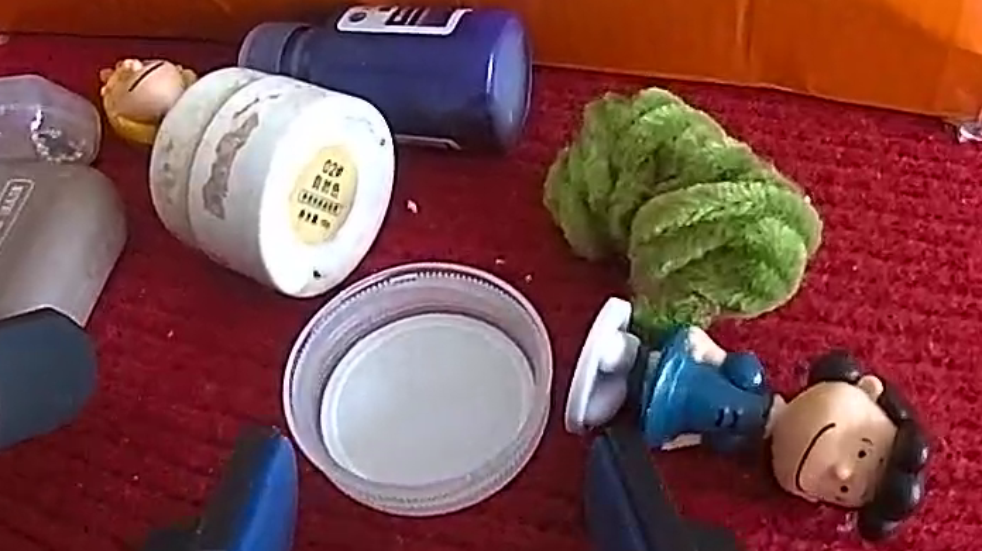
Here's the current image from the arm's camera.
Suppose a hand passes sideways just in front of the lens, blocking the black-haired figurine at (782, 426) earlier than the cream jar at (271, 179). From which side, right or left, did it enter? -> right
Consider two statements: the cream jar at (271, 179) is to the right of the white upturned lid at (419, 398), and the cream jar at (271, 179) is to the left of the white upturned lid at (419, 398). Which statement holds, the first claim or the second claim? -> the second claim
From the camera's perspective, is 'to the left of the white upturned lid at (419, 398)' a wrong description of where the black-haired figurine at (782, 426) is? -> yes
